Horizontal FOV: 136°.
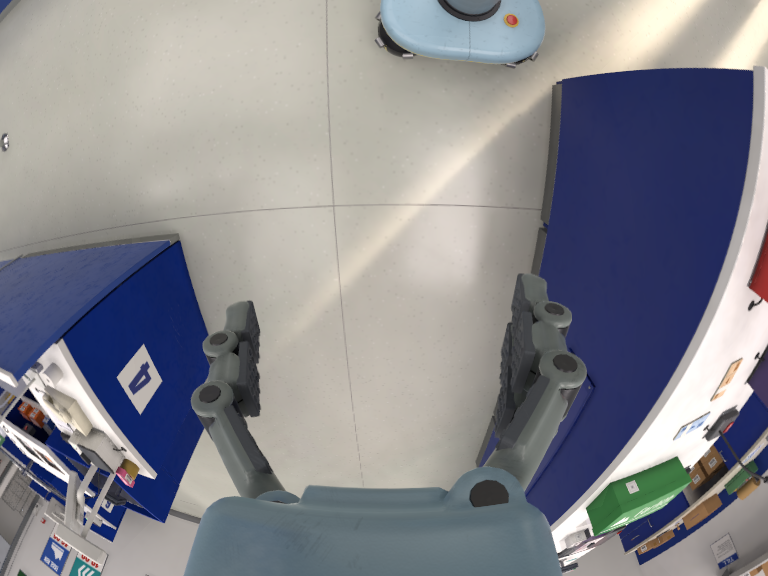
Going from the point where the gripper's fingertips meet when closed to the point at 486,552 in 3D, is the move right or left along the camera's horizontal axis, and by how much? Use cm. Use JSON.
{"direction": "right", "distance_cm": 1.7}

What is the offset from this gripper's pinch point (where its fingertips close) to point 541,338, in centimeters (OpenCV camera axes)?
(5.0, 0.3, -5.3)

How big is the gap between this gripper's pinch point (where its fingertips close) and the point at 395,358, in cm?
148.4

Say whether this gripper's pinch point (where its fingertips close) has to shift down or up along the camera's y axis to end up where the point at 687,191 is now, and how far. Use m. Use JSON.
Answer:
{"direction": "up", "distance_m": 0.218}

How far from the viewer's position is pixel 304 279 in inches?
54.27

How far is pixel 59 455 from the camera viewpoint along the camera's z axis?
0.95 meters

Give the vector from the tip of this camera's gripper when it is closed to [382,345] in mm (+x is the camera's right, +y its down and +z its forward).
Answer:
(-6, 265, 1403)

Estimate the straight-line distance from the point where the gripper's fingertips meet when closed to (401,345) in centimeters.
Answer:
143.0

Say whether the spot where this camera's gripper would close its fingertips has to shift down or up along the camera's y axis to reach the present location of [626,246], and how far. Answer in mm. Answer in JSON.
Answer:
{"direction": "up", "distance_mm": 124}

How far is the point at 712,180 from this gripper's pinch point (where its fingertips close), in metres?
0.72

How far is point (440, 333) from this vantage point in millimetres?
1511

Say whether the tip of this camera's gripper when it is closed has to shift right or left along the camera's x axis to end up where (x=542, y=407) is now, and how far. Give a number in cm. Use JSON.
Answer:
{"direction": "right", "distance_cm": 4.0}

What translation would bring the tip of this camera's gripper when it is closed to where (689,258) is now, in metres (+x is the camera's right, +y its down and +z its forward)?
(0.645, -0.075, 0.317)

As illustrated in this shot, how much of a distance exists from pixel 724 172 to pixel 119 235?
2213 millimetres

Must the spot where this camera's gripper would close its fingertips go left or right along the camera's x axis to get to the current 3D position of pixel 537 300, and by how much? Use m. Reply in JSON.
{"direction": "right", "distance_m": 0.059}

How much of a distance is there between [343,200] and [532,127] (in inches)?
31.37

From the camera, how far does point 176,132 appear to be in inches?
41.20

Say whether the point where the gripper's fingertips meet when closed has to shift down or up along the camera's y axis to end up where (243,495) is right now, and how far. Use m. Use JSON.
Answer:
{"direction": "down", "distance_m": 0.040}

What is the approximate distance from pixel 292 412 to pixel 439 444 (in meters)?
0.98

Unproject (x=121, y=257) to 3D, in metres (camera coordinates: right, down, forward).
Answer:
(-1.115, -0.130, 1.051)
